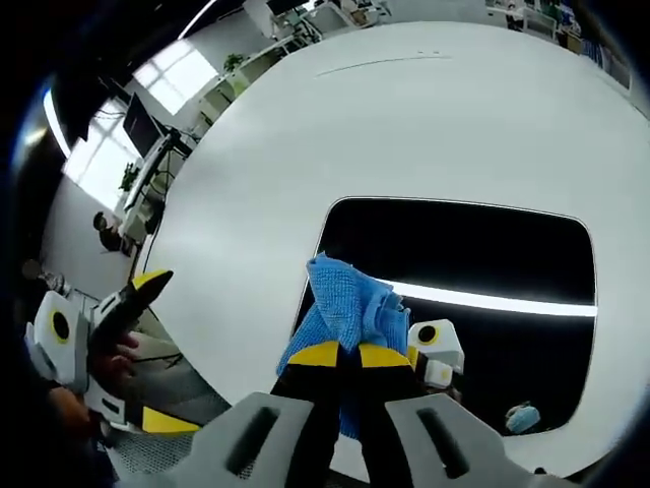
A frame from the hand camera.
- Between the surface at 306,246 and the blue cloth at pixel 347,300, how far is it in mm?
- 88 mm
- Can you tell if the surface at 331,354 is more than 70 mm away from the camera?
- yes
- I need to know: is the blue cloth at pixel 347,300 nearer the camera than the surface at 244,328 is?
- yes
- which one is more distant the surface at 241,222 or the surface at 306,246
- the surface at 241,222
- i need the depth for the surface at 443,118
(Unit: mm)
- 184 mm
